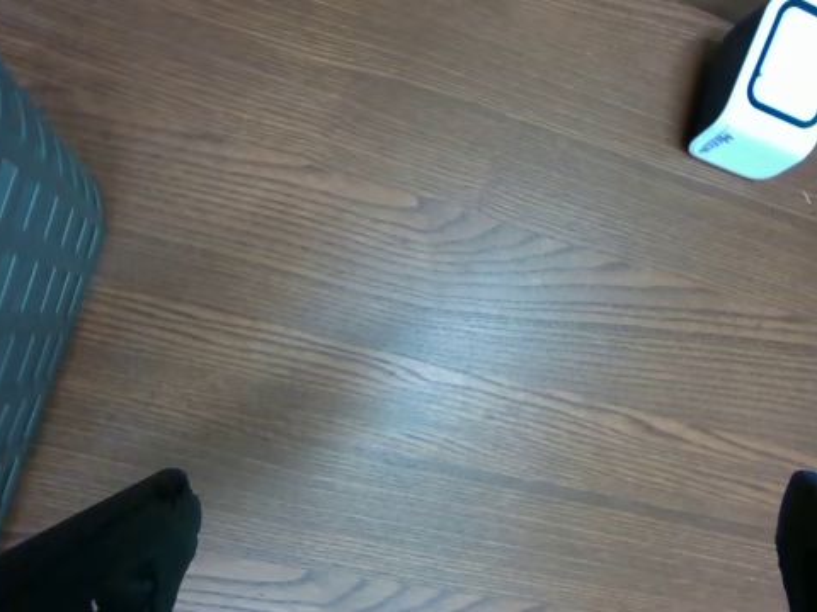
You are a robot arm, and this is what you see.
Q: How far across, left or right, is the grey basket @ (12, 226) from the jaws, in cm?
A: left: 19.5 centimeters
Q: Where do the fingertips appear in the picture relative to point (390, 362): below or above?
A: below
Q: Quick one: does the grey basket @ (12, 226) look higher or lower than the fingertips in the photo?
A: higher
